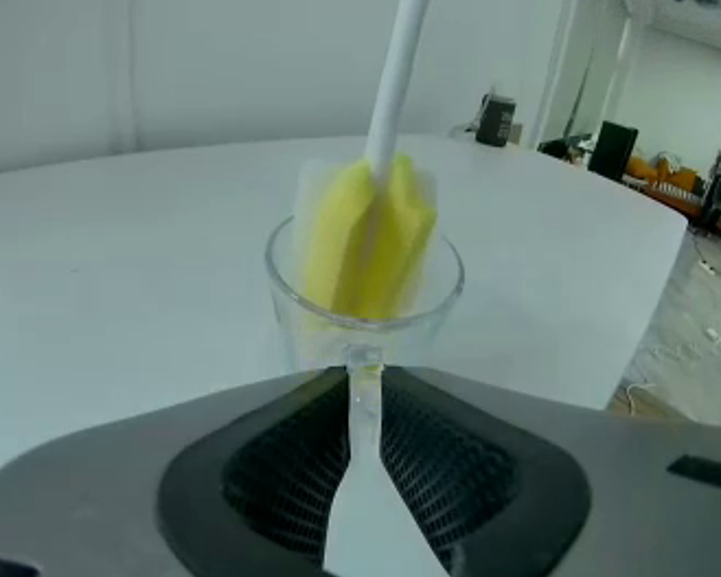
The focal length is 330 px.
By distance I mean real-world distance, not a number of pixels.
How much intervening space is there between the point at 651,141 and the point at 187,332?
17.467 feet

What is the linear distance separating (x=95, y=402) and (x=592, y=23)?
348.8 cm

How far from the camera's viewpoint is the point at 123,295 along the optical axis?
214 mm

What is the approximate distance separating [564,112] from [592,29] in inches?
31.42

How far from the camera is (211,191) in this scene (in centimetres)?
35.7

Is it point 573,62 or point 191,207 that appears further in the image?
point 573,62

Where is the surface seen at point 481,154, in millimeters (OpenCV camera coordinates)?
(258, -273, 633)

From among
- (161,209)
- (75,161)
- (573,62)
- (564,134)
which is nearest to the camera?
(161,209)

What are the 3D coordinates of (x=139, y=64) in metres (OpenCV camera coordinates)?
(-0.343, -0.322, 0.367)

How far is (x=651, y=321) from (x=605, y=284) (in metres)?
0.059

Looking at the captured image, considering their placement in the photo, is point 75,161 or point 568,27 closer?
point 75,161

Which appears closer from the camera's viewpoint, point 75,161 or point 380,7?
point 75,161

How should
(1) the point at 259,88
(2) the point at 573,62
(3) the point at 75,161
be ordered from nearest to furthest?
(3) the point at 75,161 → (1) the point at 259,88 → (2) the point at 573,62

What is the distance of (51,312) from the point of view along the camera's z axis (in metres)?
0.187

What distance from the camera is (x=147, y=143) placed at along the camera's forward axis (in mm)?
452

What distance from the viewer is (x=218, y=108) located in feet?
1.602

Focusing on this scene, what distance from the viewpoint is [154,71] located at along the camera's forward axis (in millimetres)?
388

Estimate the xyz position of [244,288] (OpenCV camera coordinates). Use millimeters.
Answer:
(-87, 2, 243)

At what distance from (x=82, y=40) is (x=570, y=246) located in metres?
0.711

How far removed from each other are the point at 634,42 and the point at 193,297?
18.113 ft

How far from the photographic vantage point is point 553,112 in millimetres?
2133

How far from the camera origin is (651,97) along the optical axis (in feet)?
9.929

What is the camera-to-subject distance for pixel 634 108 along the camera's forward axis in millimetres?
3244
